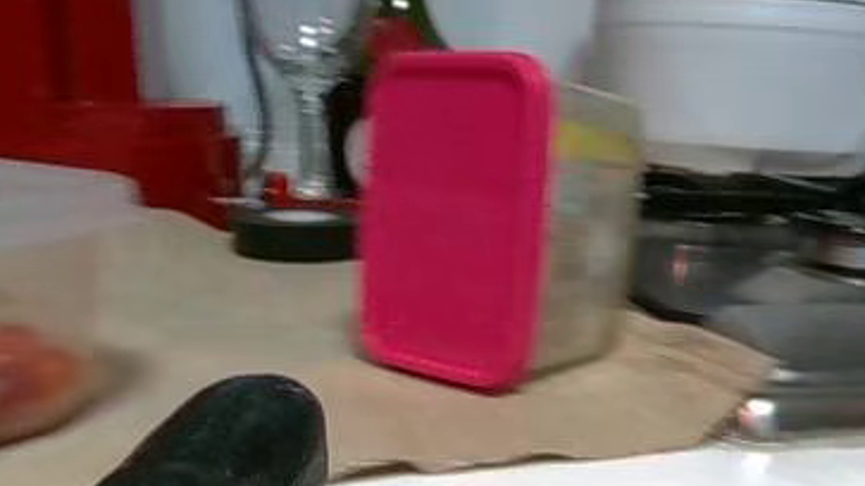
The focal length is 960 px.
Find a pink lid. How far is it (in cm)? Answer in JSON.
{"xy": [451, 227], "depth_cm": 27.3}
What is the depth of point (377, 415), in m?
0.251
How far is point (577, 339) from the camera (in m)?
0.298
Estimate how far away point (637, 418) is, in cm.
25.6
